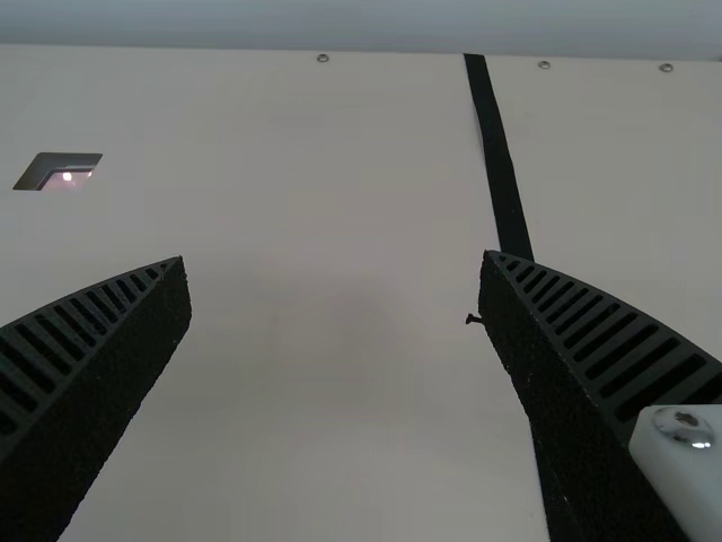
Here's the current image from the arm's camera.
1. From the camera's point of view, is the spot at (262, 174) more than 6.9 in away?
Yes
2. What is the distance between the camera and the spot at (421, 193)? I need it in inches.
About 14.9 in
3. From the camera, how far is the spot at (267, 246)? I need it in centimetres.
About 34.5 cm
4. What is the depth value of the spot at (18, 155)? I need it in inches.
About 16.1 in
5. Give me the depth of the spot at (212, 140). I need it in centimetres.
About 42.1 cm
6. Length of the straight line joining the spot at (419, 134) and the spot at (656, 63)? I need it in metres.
About 0.319 m
